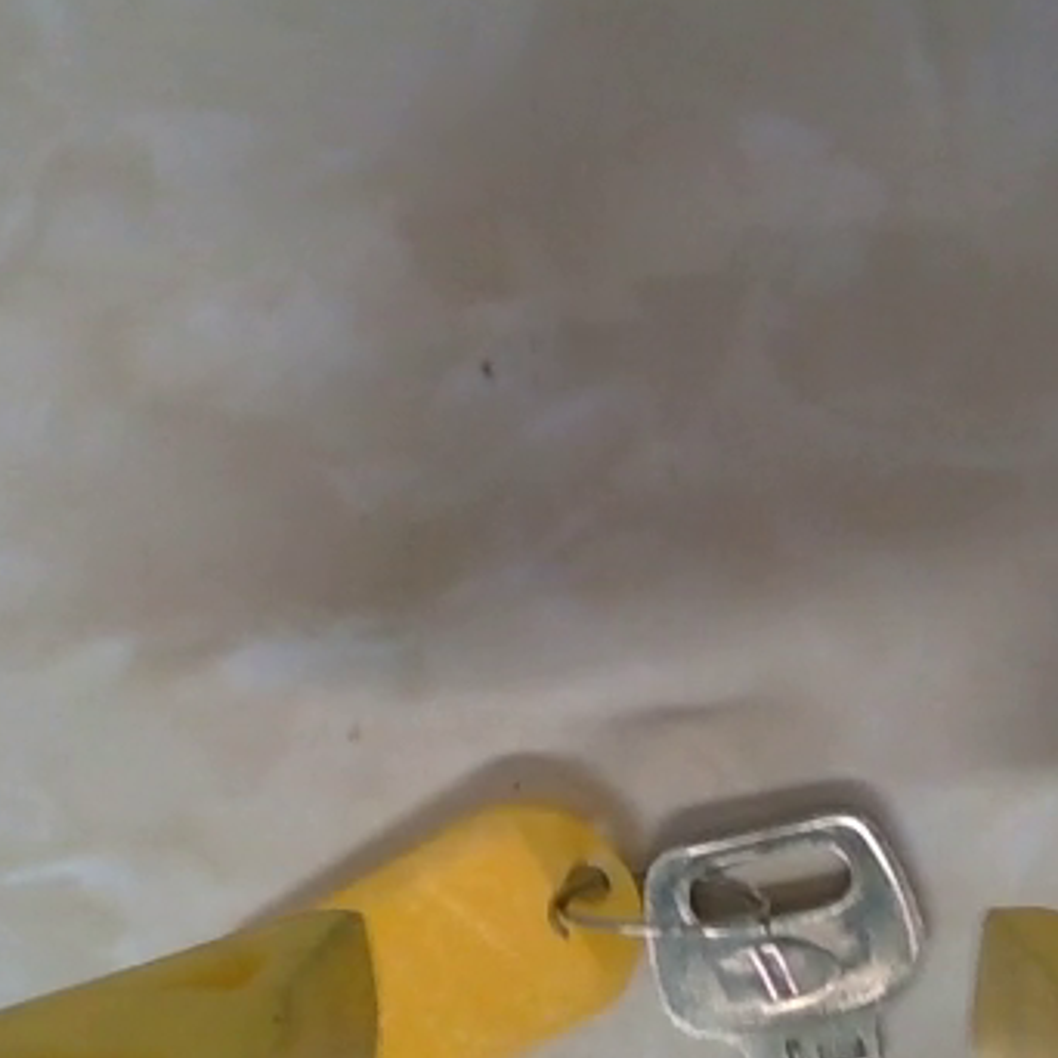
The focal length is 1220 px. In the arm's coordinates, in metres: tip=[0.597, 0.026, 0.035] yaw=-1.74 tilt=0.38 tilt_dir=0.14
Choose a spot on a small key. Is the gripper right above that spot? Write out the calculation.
Small key: pixel (787, 982)
Where the gripper would land: (701, 868)
Gap right in the image ≈ 0.009 m
Gap up in the image ≈ -0.011 m
Image right, in the arm's axes = (cos(yaw), sin(yaw)) = (cos(-1.74), sin(-1.74)) = (-0.168, -0.986)
Image up, in the arm's axes = (-sin(yaw), cos(yaw)) = (0.986, -0.168)
Move = gap right × image right + gap up × image up = 0.009 × (-0.168, -0.986) + (-0.011) × (0.986, -0.168) = (-0.012, -0.007) m
Target = tip + move = (0.597, 0.026) + (-0.012, -0.007) = (0.585, 0.019) m
Length of the move = √((-0.012)² + (-0.007)²) = 0.014 m
Lined up (within 0.02 m)? 0.014 < 0.02, so yes
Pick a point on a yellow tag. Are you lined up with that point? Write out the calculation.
Yellow tag: pixel (477, 982)
Where the gripper would land: (701, 868)
Gap right in the image ≈ -0.021 m
Gap up in the image ≈ -0.011 m
Image right, in the arm's axes = (cos(yaw), sin(yaw)) = (cos(-1.74), sin(-1.74)) = (-0.168, -0.986)
Image up, in the arm's axes = (-sin(yaw), cos(yaw)) = (0.986, -0.168)
Move = gap right × image right + gap up × image up = -0.021 × (-0.168, -0.986) + (-0.011) × (0.986, -0.168) = (-0.007, 0.023) m
Target = tip + move = (0.597, 0.026) + (-0.007, 0.023) = (0.590, 0.049) m
Length of the move = √((-0.007)² + 0.023²) = 0.024 m
Lined up (within 0.02 m)? 0.024 ≥ 0.02, so no
